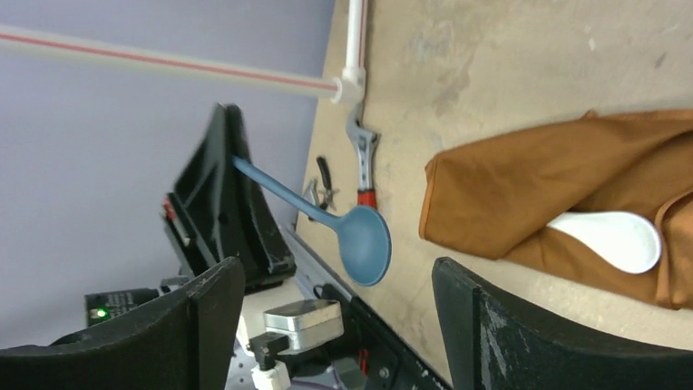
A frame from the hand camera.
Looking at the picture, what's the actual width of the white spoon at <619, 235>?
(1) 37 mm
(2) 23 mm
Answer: 1
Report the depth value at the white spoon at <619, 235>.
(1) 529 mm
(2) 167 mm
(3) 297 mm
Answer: 3
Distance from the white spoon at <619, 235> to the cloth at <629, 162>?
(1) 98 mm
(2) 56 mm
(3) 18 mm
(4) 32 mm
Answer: 2
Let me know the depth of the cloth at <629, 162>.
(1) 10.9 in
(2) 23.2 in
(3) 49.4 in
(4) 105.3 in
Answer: 1
